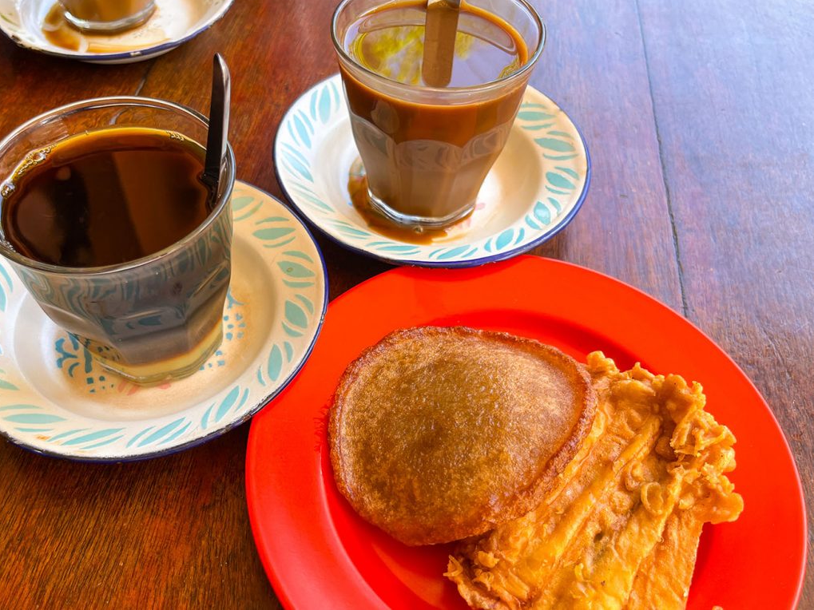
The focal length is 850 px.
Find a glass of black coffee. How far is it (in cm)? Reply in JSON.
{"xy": [117, 228], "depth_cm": 28.3}
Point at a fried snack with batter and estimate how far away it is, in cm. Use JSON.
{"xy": [454, 429], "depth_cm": 27.6}
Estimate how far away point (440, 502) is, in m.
0.267
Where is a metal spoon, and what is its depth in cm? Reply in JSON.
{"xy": [218, 125], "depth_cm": 27.6}
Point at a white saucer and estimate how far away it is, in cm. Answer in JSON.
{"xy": [110, 406], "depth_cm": 29.6}
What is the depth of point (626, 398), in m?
0.292
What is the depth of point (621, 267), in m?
0.354
